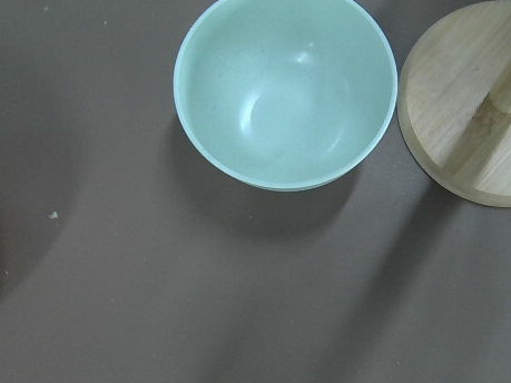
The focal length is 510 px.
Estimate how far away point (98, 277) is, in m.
0.347
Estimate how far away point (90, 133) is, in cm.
36.3
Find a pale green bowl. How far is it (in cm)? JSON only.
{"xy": [287, 77], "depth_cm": 35.5}
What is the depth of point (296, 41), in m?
0.345
